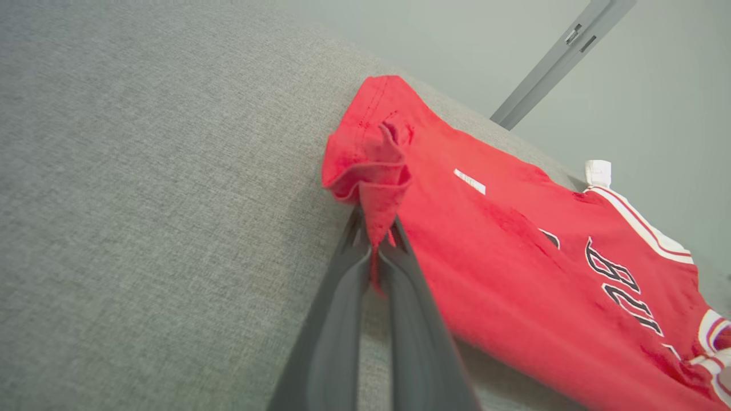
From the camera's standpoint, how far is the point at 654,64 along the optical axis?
53.7cm

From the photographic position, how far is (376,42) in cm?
61.5

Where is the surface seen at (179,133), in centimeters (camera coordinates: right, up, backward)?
(-10.0, 3.4, -14.7)

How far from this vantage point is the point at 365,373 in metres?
0.117

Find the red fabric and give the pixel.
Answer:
(377,188)

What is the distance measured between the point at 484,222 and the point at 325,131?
0.125m

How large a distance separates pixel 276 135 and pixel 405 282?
0.443 feet

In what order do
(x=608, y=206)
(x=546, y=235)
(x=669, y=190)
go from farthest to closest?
(x=669, y=190)
(x=608, y=206)
(x=546, y=235)

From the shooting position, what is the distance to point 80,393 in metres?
0.083

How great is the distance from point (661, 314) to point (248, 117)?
36.3 cm

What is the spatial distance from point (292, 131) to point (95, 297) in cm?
12.7

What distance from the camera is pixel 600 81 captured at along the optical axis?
0.584 metres

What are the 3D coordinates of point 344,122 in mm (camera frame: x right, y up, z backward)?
(-14, 53, -198)

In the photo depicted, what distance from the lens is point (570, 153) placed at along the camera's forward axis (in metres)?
0.711

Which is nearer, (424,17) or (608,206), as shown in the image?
(608,206)

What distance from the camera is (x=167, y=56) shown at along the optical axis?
0.589 feet

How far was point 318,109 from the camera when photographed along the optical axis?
20.6 centimetres

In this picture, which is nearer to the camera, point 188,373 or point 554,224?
point 188,373
